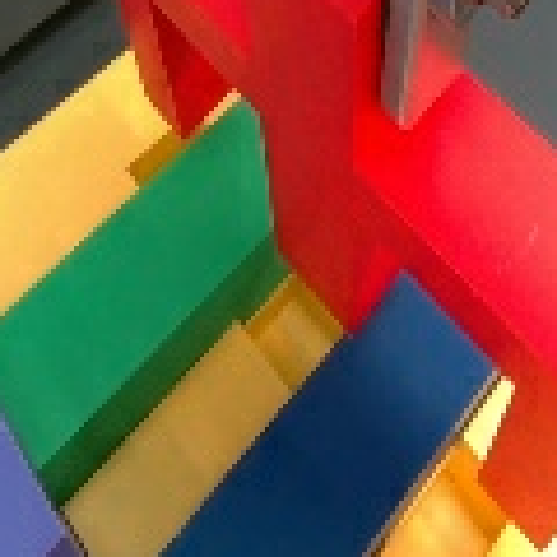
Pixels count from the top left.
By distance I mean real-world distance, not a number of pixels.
- point-to-point distance point (81,44)–point (369,132): 25.4 cm.
- estimated depth of point (127,410): 22.7 cm.
- point (554,345) distance from viewpoint: 13.6 cm.
- point (197,429) depth from viewpoint: 23.7 cm.
- estimated depth of point (369,132): 15.0 cm.
- 3D dist point (169,480) to point (127,410): 2.1 cm.
